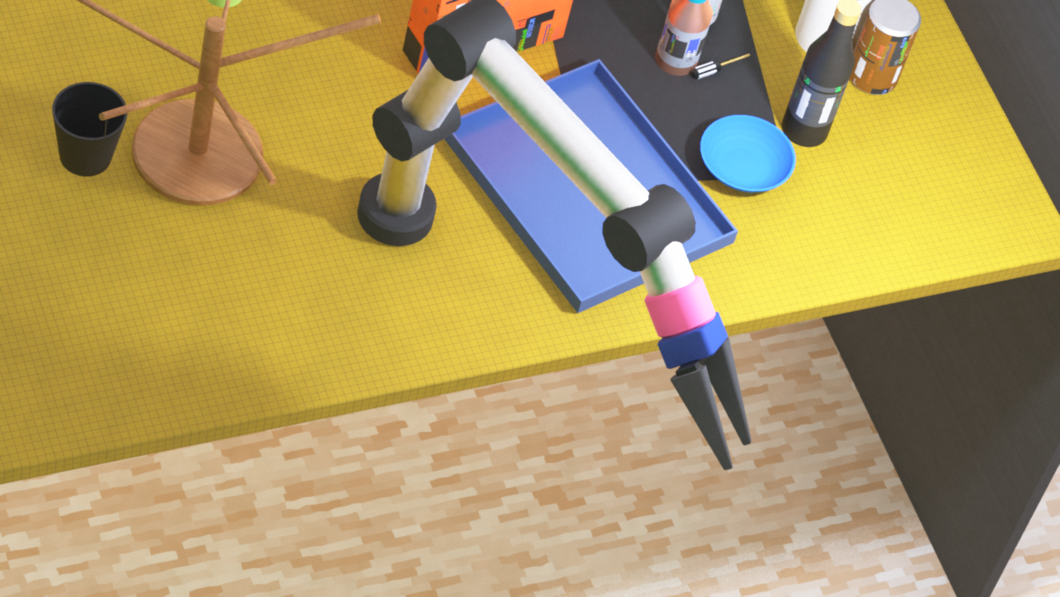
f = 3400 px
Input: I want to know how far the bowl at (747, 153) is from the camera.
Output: 4.19 m
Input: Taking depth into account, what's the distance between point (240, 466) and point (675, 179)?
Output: 1.03 m
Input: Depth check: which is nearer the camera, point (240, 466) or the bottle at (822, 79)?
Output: the bottle at (822, 79)
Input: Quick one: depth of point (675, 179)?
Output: 4.15 m
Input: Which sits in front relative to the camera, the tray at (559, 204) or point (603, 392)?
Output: the tray at (559, 204)
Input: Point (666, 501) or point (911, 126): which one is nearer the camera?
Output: point (911, 126)
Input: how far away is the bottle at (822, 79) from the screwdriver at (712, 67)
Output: 0.19 m
